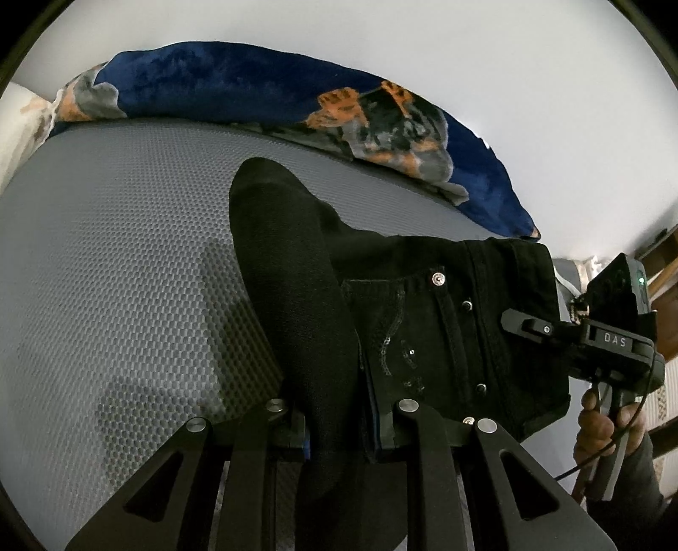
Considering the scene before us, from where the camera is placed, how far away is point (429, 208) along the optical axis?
36.9 cm

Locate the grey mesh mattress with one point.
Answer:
[106,275]

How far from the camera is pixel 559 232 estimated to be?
0.622m

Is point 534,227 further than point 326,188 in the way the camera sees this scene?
Yes

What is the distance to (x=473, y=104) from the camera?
0.324 metres

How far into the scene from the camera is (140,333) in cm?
14.6

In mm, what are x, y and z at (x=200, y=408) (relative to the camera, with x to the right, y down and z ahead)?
(-94, 84, 144)

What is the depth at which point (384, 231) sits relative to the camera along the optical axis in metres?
0.300

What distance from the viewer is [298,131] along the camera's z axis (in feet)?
0.933

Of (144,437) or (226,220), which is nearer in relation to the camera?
(144,437)

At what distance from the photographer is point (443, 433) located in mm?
68

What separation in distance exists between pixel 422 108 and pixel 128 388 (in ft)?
1.437

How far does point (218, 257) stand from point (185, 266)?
0.097 feet

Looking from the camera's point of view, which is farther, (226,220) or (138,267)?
(226,220)

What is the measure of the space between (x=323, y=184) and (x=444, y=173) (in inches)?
7.29

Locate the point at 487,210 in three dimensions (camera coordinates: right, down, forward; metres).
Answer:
(0.269, -0.135, 0.407)

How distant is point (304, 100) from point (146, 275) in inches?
9.79

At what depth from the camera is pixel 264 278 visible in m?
0.106
